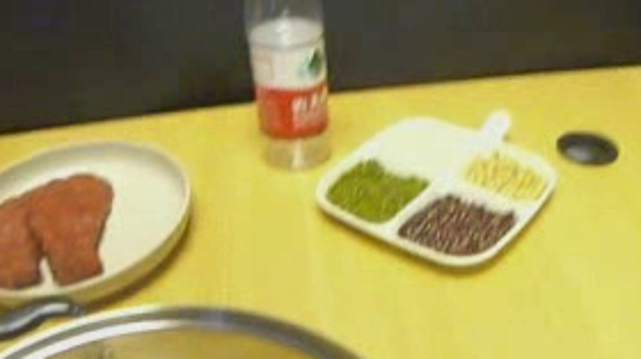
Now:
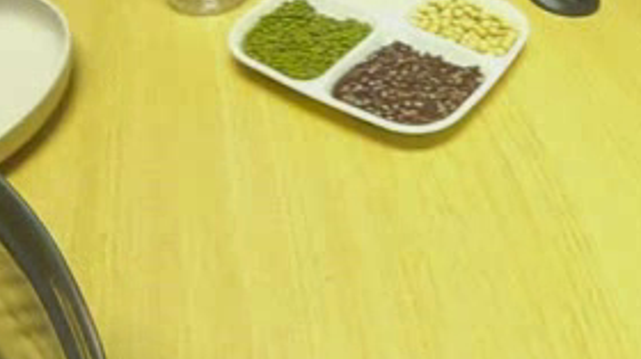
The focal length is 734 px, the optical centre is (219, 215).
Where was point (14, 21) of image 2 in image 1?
[140, 171]
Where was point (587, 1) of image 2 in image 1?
[608, 152]
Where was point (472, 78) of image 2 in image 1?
[508, 221]
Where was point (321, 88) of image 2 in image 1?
[389, 230]
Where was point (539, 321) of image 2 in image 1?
out of view
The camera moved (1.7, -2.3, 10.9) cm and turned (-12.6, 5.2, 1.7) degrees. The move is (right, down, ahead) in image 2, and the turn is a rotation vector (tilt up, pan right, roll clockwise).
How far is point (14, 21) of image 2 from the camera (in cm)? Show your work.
In image 1: (140, 171)
Lens distortion: too large to triangulate
Depth ≈ 50.2 cm
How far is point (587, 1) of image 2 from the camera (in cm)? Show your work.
In image 1: (608, 152)
Lens distortion: too large to triangulate
Depth ≈ 46.0 cm
